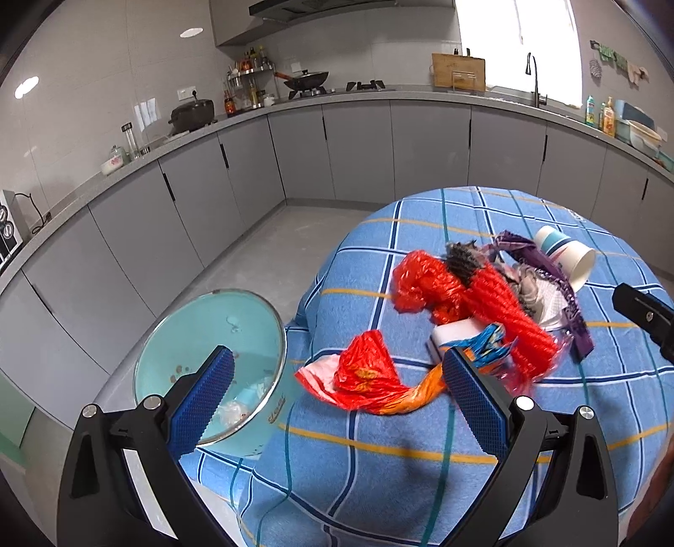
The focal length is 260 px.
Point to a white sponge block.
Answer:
(453, 335)

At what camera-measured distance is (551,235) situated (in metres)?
0.259

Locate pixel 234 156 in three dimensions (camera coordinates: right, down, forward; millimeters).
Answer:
(-596, -696, 1302)

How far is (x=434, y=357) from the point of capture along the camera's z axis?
0.208 m

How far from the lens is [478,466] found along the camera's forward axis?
0.128 meters

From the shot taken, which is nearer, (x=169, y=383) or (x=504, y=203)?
(x=169, y=383)

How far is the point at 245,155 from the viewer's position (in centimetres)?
138.7

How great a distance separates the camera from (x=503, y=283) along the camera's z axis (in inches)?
7.46

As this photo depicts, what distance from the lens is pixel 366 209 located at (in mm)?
1673

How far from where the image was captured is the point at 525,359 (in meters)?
0.149

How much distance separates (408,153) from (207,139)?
1090 millimetres

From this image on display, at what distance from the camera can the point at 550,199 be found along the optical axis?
1.046m

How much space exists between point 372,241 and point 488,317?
7.90 inches

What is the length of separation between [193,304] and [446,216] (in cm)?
41.3

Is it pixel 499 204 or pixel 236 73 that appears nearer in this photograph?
pixel 499 204

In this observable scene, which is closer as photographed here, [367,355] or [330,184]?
[367,355]

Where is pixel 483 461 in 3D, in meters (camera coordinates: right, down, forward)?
(0.106, 0.134, 0.130)

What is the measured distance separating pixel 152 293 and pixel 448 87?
2104 mm

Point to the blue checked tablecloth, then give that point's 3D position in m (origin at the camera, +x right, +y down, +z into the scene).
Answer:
(421, 463), at (0.059, 0.132, 0.142)

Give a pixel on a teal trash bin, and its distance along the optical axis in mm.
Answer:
(204, 322), 357 mm
